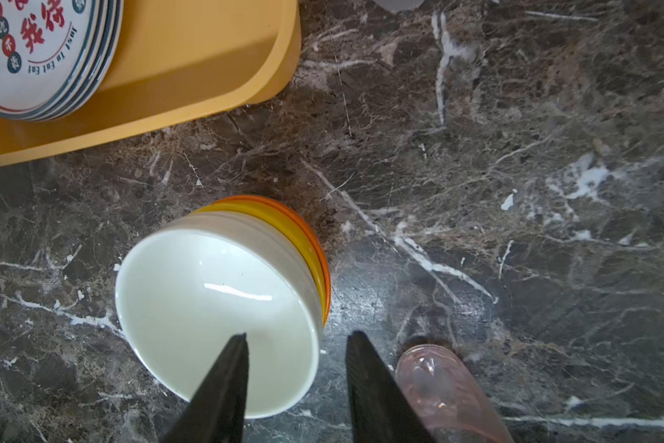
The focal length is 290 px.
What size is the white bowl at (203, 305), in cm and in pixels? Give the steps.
Actual size ≈ 11.2 cm
Edge pixels: (172, 223), (279, 412)
Size in the image = sqrt((279 - 172)^2 + (412 - 223)^2) = 217 px
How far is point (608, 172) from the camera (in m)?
0.182
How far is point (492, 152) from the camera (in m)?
0.198
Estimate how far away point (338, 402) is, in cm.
24.6
